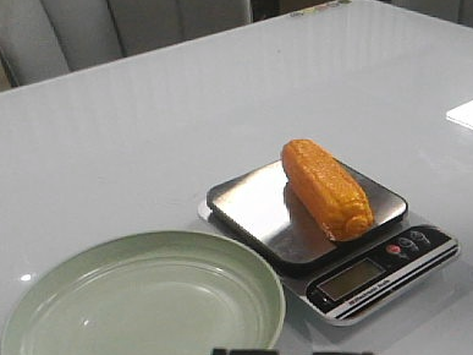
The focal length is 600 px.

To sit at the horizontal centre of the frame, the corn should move left.
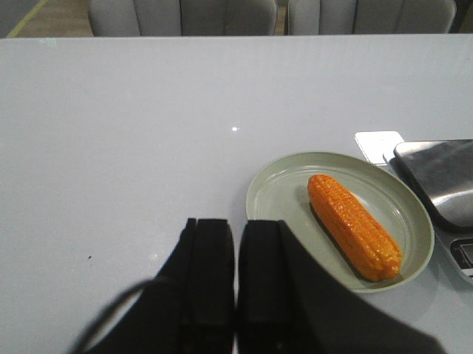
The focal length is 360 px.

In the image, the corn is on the right.
